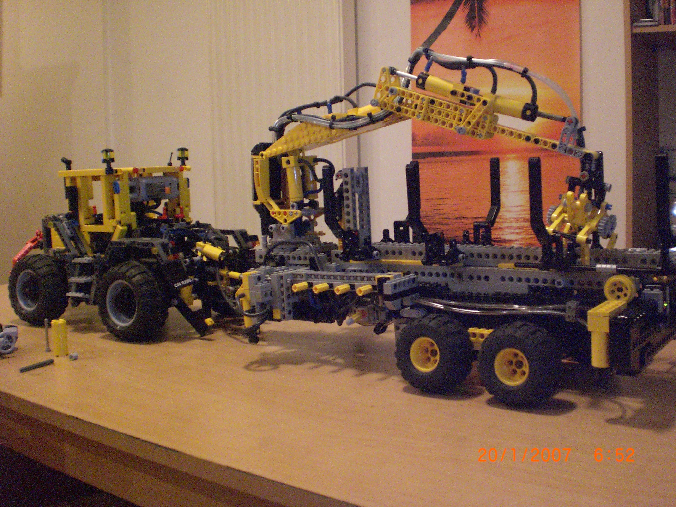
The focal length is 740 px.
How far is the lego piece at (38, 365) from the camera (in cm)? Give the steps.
Edge pixels: (19, 371), (53, 360)
Real size ≈ 3.9 cm
Size in pixels = √((53 − 19)² + (371 − 360)²) = 36 px
Depth = focal length × real size / size in pixels = 740 × 3.9 / 36 = 80.2 cm
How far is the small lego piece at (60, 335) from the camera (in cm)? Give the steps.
Edge pixels: (57, 318), (60, 357)
Real size ≈ 4.4 cm
Size in pixels = √((60 − 57)² + (357 − 318)²) = 39 px
Depth = focal length × real size / size in pixels = 740 × 4.4 / 39 = 83.5 cm
